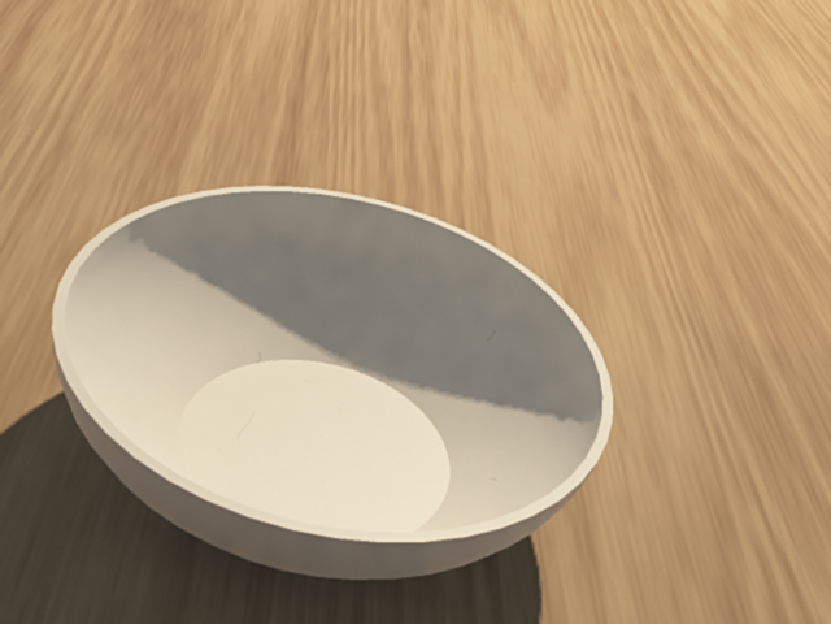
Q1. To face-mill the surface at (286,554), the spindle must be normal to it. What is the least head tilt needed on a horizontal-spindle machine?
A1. approximately 19°

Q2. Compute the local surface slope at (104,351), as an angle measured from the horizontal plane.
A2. approximately 51°

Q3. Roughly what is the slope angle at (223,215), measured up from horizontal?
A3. approximately 75°

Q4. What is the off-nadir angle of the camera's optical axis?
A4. approximately 56°

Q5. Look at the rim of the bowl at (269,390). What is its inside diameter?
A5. approximately 125 mm

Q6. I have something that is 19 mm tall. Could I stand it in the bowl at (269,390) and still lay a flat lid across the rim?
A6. yes

